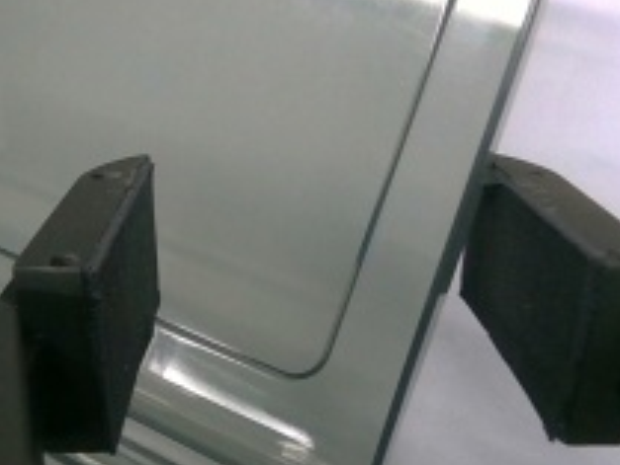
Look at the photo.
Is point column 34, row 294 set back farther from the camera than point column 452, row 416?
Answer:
no
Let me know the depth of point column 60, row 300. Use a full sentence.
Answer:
From where the picture was taken, point column 60, row 300 is about 2.8 inches away.
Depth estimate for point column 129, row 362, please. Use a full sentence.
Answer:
From where the picture was taken, point column 129, row 362 is about 3.3 inches away.
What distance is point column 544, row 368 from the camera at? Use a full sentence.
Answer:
Point column 544, row 368 is at a depth of 3.3 inches.
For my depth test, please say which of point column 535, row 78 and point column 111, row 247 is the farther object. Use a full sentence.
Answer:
Comparing point column 111, row 247 and point column 535, row 78, the more distant object is point column 535, row 78.
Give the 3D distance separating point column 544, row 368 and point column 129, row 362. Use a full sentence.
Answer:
The straight-line distance between point column 544, row 368 and point column 129, row 362 is 2.1 inches.
